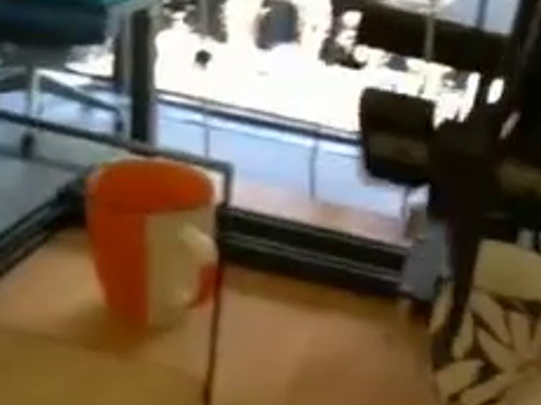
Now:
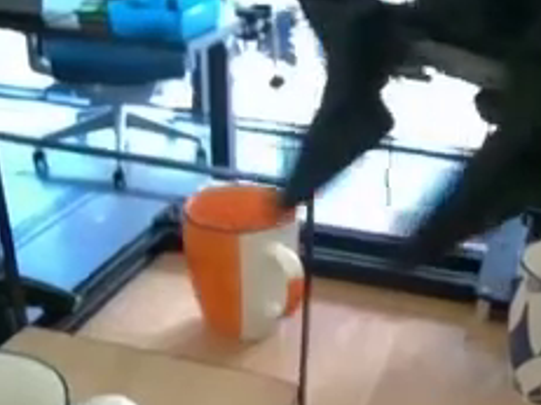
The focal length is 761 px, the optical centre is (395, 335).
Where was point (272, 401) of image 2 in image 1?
[176, 397]
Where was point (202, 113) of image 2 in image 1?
[122, 83]
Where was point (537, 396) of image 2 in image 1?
[455, 402]
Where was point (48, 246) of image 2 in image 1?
out of view
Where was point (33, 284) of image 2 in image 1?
out of view
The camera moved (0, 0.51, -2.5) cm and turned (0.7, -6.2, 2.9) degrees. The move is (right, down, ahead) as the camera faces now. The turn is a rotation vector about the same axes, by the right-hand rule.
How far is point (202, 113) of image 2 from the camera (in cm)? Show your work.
In image 1: (122, 83)
Lens distortion: small
With the camera's turn undone = (122, 83) rotated by (-0.7, 6.2, -2.9) degrees = (201, 113)
Parallax in x = 201 - 202 = -1 px, too small to triangulate
Depth ≈ 320.8 cm
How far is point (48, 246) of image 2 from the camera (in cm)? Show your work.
In image 1: out of view, so can't triangulate
Depth ≈ 244.5 cm
